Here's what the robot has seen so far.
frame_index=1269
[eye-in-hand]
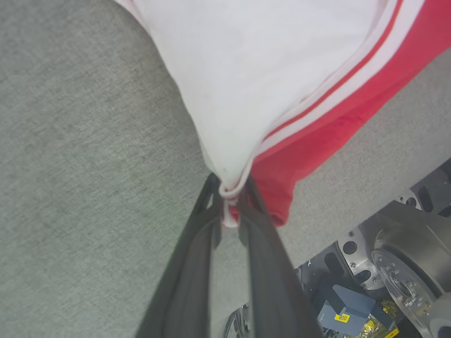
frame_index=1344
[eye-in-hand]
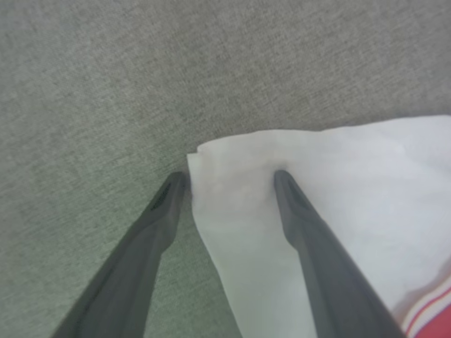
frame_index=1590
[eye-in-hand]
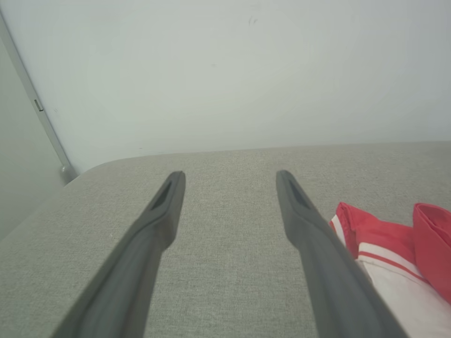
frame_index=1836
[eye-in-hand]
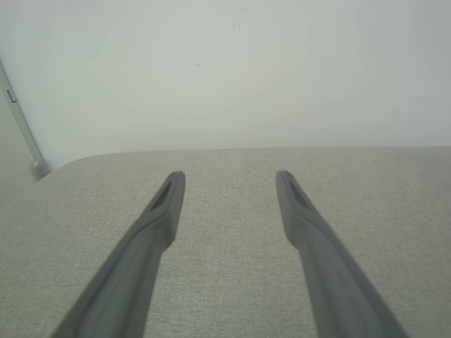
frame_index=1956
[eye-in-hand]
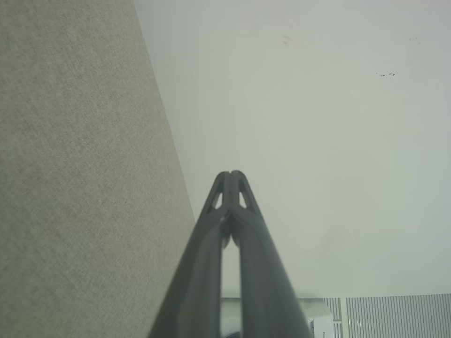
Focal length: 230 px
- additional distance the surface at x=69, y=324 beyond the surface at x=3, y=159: 3cm
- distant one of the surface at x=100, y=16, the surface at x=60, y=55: The surface at x=100, y=16
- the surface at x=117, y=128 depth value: 17cm
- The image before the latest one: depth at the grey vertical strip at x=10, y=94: 69cm
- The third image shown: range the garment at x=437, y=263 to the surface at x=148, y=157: 52cm
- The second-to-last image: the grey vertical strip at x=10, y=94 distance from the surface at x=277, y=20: 81cm
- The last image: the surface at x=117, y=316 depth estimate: 17cm
